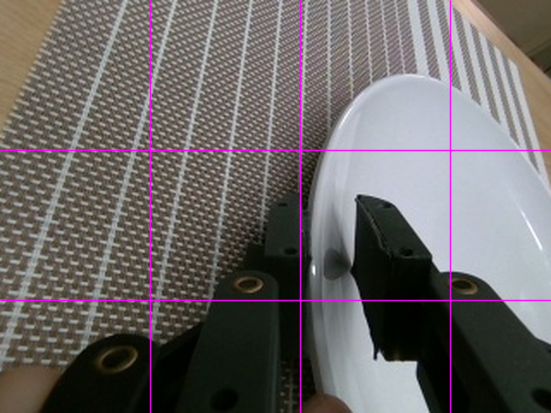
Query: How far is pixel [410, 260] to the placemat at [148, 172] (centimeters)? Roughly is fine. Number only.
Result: 7
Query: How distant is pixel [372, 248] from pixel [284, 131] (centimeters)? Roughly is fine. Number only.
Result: 6
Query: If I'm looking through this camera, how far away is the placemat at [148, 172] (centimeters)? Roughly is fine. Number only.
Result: 10
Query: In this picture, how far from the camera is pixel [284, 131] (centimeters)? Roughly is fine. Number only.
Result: 13
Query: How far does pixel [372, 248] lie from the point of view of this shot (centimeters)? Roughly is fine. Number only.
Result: 8
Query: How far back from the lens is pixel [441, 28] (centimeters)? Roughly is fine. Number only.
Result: 24
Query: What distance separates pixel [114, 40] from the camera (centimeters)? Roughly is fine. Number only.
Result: 10
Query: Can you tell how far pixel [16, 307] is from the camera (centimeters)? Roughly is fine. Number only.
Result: 7
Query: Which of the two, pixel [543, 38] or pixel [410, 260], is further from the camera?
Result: pixel [543, 38]
